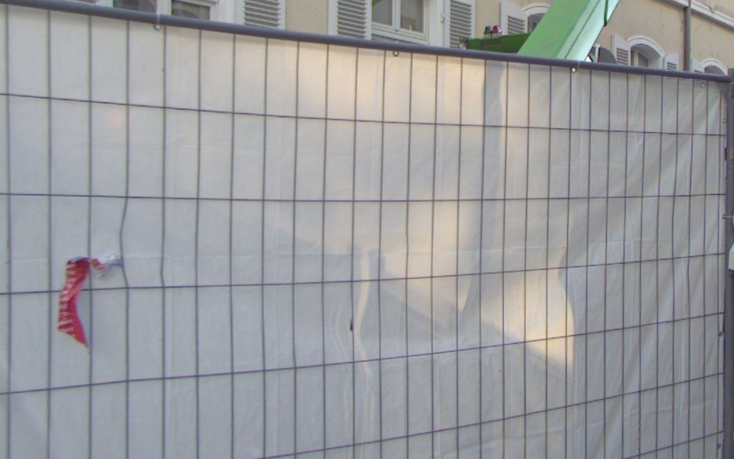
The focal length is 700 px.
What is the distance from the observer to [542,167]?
2661 millimetres

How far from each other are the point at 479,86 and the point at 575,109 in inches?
17.3

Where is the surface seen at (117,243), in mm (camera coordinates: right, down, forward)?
(-739, 36, 2159)

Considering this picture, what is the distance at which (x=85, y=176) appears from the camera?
210 cm

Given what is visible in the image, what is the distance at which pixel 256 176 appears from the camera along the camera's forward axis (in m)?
2.28

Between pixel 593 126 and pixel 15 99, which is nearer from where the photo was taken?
pixel 15 99

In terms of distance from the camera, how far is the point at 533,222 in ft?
8.73

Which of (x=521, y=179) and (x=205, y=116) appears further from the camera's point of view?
(x=521, y=179)

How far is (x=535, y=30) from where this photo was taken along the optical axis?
4945mm

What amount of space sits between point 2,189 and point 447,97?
4.65 ft

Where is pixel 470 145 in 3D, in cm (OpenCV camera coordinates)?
(38, -30, 253)

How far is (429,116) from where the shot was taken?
2.47 metres

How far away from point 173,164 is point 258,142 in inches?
10.5

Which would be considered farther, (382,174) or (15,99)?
(382,174)

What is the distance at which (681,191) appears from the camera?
2995 millimetres

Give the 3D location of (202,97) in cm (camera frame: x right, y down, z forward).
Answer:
(-50, -39, 217)

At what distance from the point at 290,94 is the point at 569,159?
114 centimetres

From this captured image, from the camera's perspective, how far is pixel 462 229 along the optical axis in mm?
2546

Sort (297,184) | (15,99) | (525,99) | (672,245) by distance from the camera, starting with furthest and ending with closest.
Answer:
1. (672,245)
2. (525,99)
3. (297,184)
4. (15,99)

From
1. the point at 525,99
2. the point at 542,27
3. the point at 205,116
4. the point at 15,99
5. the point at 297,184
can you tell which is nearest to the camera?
the point at 15,99

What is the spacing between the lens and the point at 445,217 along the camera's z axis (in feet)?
8.24

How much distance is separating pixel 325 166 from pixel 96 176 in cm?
70

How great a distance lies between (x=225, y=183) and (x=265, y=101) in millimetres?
279
